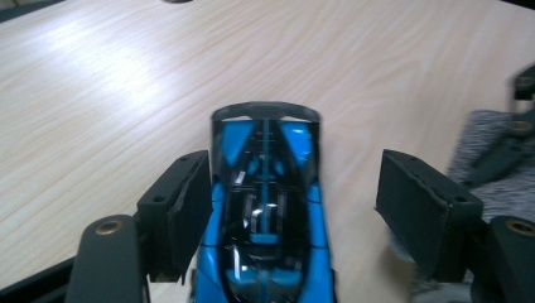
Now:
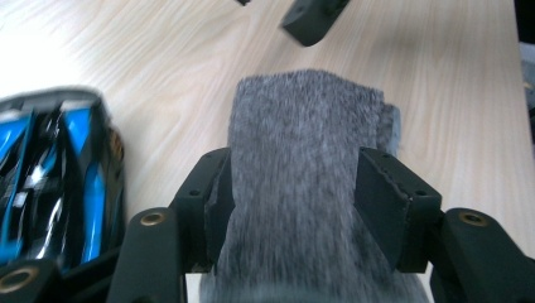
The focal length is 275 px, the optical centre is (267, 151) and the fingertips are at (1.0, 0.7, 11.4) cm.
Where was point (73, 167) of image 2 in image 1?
[298, 175]
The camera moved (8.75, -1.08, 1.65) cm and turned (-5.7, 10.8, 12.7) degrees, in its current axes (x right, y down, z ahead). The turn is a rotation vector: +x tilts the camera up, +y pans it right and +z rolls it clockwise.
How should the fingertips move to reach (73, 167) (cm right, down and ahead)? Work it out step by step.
Match in image 1: (298, 175)
Lens distortion: small
With the camera's turn undone = (298, 175) rotated by (5.7, -10.8, -12.7) degrees = (248, 146)
Shift in x = 248 - 73 = 175 px
Pixels from centre = 248 - 267 = -19 px
Depth = (focal length × move right - pixels from centre × move ahead) / shift = (275 × 8.75 - (-19) × 1.65) / 175 = (2406.25 - (-31.35)) / 175 = 2437.6 / 175 = 13.9 cm
Right of the camera = (x - centre x) × depth / focal length = (73 - 267) × 13.9 / 275 = -9.8 cm
Down from the camera = (y - centre y) × depth / focal length = (167 - 151) × 13.9 / 275 = 0.8 cm
Offset = (right, down, depth) - fingertips = (-9.8, 0.8, 13.9) - (1.0, 0.7, 11.4) = (-10.8, 0.1, 2.5) cm
If I closed now, would that point be between the fingertips? no
